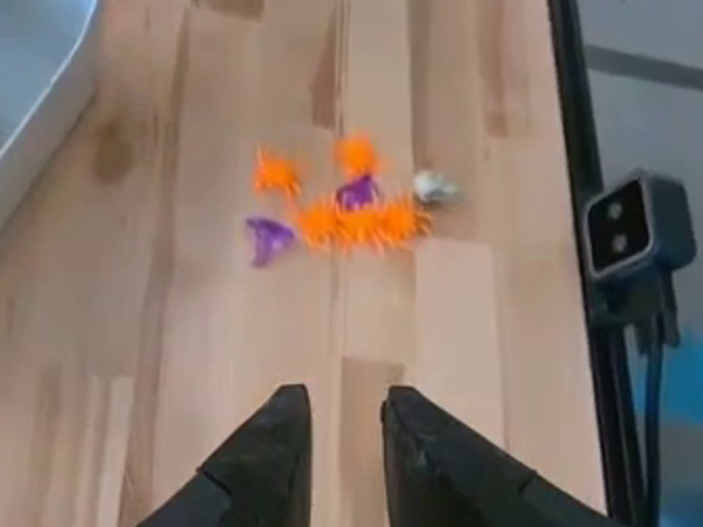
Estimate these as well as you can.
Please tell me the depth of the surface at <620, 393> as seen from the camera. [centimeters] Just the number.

35.8

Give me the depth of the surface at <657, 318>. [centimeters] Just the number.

34.2

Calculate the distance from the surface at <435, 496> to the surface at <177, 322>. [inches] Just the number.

9.6

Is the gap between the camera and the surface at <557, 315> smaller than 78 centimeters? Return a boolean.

True

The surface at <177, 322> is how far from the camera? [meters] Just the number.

0.305

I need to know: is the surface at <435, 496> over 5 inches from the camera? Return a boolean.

False

